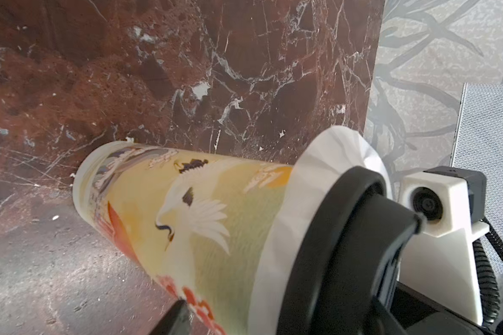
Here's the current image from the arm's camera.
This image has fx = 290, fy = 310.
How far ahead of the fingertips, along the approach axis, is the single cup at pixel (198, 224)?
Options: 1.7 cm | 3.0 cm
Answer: 1.7 cm
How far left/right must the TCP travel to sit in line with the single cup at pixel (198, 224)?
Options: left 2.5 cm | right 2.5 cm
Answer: left 2.5 cm
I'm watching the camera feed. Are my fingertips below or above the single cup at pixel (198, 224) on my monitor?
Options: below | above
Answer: below
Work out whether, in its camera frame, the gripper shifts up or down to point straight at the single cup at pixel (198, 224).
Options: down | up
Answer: up
